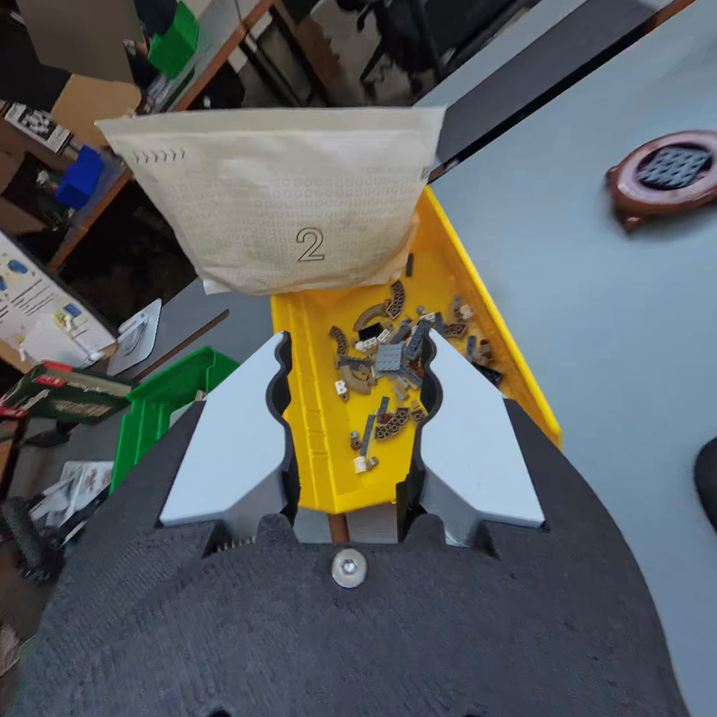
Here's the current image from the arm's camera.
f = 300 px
farther item, the paper bag at (279,201) vs the yellow bin at (513,351) ... The paper bag
camera-nearest of pixel (340,150) and pixel (628,258) ... Pixel (340,150)
real distance pixel (113,122) to the yellow bin at (513,351) ... 11.6 inches
foreground pick, pixel (423,139) vs pixel (27,696) ... Pixel (27,696)
